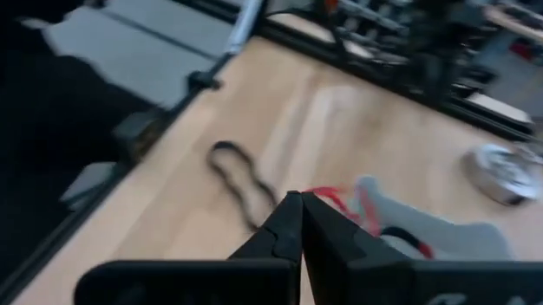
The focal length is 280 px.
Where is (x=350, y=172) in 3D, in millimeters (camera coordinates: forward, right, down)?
(417, 116, 30)

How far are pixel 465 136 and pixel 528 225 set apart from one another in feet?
0.615

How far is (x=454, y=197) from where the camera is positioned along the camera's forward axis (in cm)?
44.1

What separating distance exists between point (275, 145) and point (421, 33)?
10.45 inches

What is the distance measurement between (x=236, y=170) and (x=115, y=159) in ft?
0.472

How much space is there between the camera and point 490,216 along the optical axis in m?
0.436

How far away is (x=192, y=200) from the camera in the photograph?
0.325 m

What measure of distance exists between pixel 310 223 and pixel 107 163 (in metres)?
0.319

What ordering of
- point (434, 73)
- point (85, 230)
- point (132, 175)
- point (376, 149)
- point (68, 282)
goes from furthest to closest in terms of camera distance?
point (376, 149) > point (434, 73) > point (132, 175) > point (85, 230) > point (68, 282)

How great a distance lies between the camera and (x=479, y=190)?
1.533 feet

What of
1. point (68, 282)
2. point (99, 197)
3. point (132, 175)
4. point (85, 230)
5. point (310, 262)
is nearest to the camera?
point (310, 262)

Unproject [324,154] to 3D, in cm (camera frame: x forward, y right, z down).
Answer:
(42.7, 8.1, 0.3)

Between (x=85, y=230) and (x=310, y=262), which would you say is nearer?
(x=310, y=262)

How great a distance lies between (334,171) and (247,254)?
0.363m

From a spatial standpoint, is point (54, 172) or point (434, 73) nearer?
point (54, 172)

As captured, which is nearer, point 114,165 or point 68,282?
point 68,282

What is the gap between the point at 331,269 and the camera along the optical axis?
65 millimetres

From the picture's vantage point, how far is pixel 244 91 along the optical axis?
469mm

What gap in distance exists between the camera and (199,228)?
30.7 cm

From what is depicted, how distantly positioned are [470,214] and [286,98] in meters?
0.341

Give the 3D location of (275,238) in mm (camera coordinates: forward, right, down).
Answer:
(68, 1, 21)

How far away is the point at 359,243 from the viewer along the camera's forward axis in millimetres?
64

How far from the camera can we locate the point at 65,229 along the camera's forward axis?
0.272 metres
